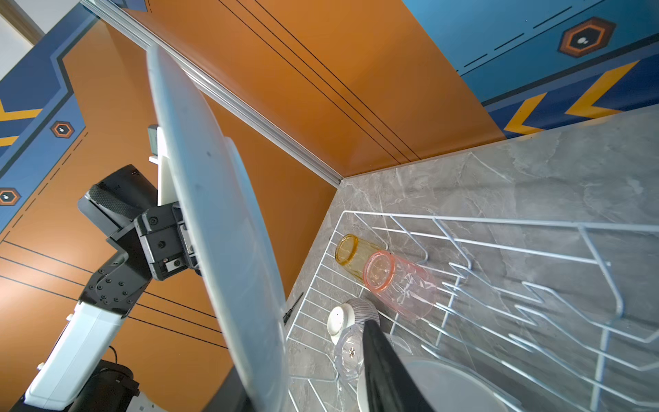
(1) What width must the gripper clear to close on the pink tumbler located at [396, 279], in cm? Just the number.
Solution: 7.2
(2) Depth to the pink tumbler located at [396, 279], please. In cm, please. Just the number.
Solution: 33.7
